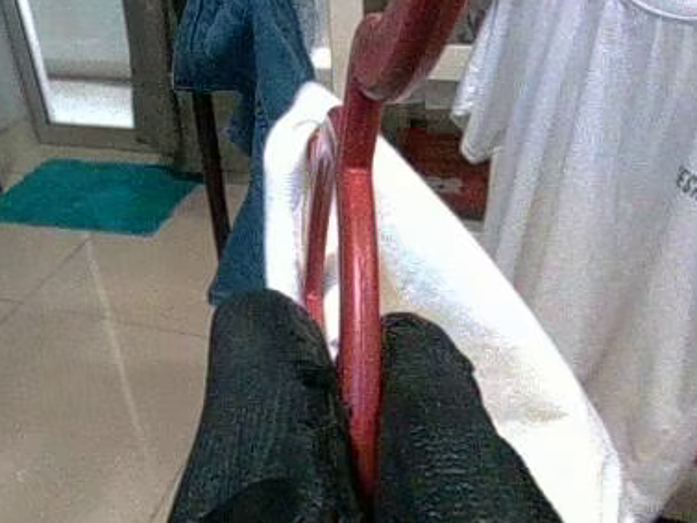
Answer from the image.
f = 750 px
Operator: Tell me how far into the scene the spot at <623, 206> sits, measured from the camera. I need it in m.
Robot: 0.685 m.
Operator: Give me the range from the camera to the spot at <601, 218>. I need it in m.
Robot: 0.705 m.
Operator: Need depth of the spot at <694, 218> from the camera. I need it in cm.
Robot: 62.4 cm.
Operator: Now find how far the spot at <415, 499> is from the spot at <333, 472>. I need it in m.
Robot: 0.007 m.
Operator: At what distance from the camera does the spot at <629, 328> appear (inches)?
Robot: 27.9 in.
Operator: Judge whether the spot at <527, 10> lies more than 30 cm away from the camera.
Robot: Yes.
